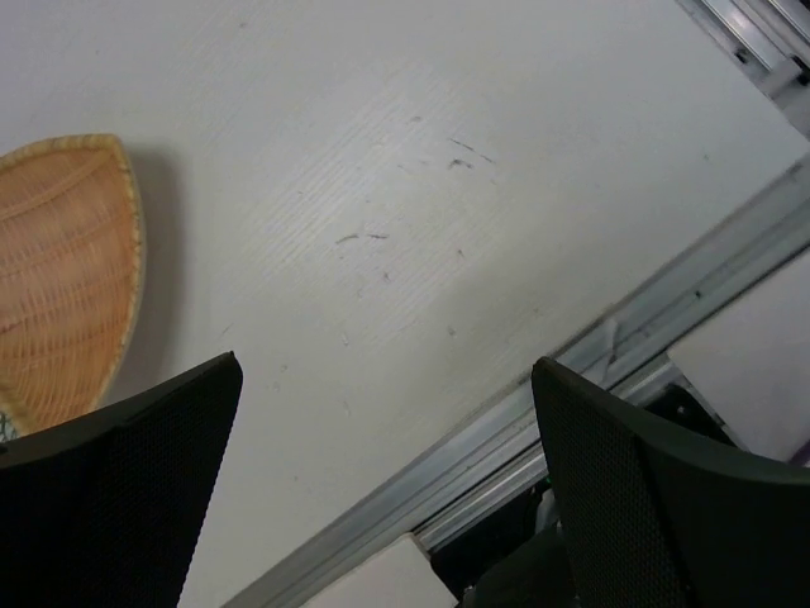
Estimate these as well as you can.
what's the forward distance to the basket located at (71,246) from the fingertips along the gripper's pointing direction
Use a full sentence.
Projected onto the approach axis, the distance from the fingertips to the basket located at (71,246) comes to 0.179 meters.

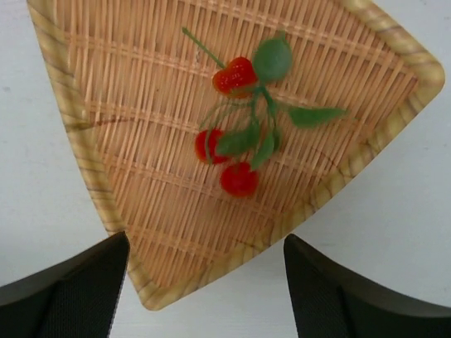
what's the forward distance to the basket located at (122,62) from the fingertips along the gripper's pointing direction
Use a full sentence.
Projected onto the approach axis, the distance from the fingertips to the basket located at (122,62) comes to 0.113 meters.

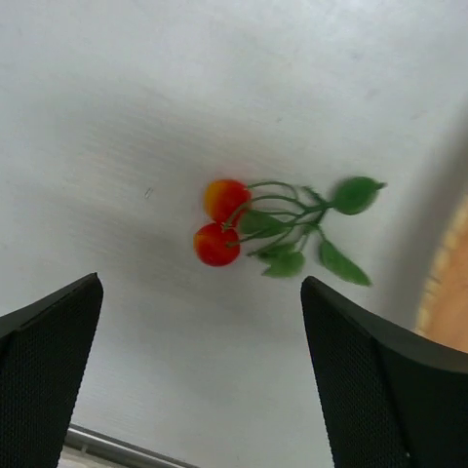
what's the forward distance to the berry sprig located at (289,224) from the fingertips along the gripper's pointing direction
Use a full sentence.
Projected onto the approach axis, the distance from the fingertips to the berry sprig located at (289,224) comes to 0.055 meters.

